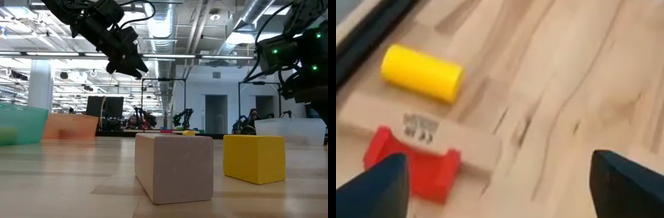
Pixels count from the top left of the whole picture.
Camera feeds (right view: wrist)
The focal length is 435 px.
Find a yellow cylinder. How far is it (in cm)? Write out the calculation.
Location: (421, 74)
Edge pixels: (382, 60), (459, 86)
Span in the image = sqrt((459 - 382)^2 + (86 - 60)^2) = 81 px
Actual span ≈ 6.5 cm
Distance from the camera = focal length * actual span / span in the image = 435 * 6.5 / 81 = 34.9 cm
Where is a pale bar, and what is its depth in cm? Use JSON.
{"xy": [416, 130], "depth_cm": 32.0}
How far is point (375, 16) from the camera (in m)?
0.39
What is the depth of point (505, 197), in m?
0.31
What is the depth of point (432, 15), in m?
0.41
